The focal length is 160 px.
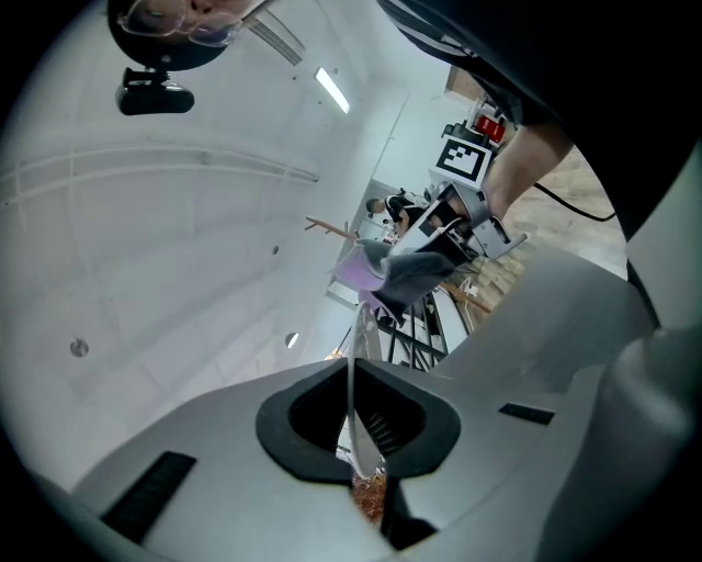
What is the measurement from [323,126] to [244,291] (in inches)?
167.49

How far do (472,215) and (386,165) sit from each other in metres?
4.16

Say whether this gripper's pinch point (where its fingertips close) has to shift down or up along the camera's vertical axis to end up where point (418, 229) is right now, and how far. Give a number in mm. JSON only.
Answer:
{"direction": "up", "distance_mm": 114}

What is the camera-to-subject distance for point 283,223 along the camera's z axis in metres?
3.82

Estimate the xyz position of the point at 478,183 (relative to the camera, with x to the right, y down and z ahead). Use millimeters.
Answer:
(145, -107, 146)

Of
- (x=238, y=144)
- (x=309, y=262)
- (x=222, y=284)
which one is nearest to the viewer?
(x=238, y=144)

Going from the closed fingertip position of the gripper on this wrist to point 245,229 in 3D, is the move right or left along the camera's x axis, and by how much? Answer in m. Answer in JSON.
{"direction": "left", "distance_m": 2.051}

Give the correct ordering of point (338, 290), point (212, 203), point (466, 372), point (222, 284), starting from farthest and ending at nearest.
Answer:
point (338, 290)
point (222, 284)
point (212, 203)
point (466, 372)

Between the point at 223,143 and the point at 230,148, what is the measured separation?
0.14 metres

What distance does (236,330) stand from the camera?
3882 millimetres

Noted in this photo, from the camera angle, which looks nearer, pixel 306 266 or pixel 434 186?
pixel 434 186

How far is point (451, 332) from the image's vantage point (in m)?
1.42

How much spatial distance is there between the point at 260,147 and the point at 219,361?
5020mm

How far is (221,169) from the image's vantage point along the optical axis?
1.59 metres

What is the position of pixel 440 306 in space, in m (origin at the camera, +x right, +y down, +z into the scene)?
(1.078, 0.350, 1.840)

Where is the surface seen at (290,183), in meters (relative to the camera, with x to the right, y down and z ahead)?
(-1.332, -2.072, 3.265)

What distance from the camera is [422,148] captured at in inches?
120.20

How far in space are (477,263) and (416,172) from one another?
8.724 feet

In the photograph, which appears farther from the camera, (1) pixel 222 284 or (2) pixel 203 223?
(1) pixel 222 284

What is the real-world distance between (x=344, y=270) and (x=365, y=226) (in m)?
4.84

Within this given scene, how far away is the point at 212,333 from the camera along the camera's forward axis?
120.25 inches

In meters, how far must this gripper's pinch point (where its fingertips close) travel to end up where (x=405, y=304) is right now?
0.17

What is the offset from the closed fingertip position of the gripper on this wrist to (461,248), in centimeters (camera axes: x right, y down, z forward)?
(14.4, -9.4, 9.3)

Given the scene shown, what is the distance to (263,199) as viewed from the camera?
2.86 m

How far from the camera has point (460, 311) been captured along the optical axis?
1694mm

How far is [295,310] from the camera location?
5.38 m

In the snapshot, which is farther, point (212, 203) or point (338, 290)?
point (338, 290)
